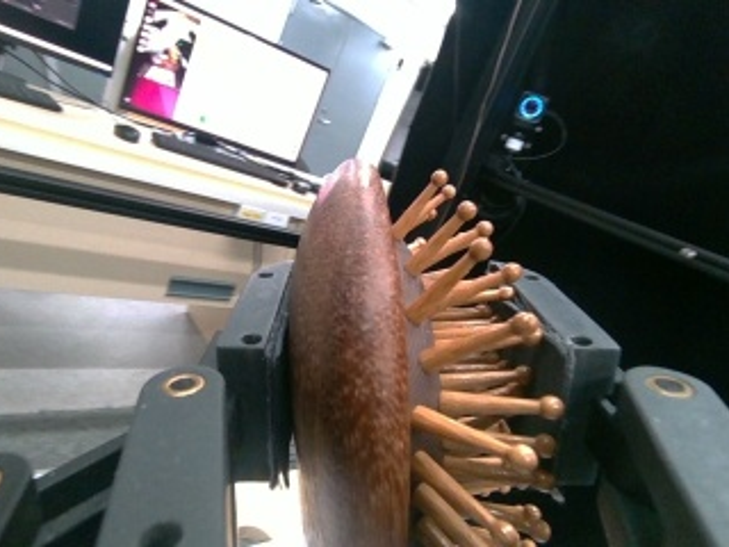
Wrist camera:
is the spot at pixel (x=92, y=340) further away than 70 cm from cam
yes
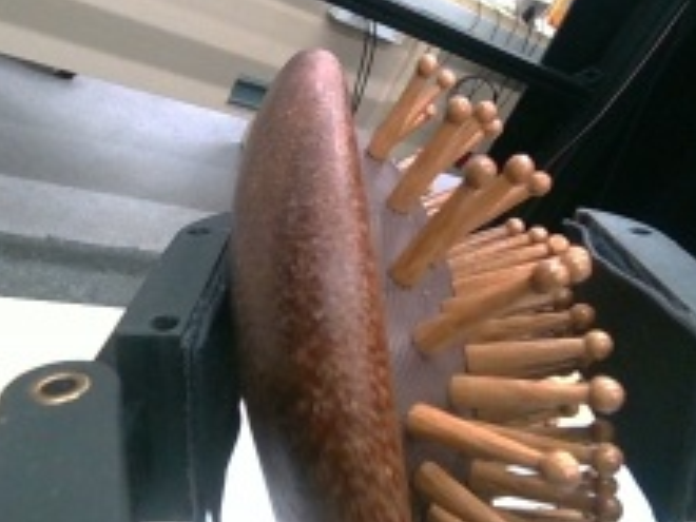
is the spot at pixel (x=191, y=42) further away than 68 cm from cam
yes
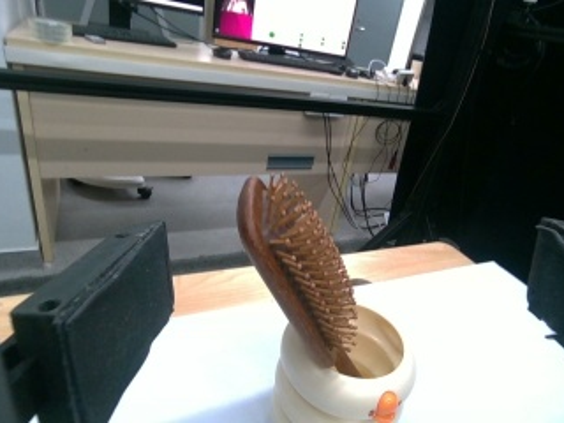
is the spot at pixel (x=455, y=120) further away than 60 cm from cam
yes
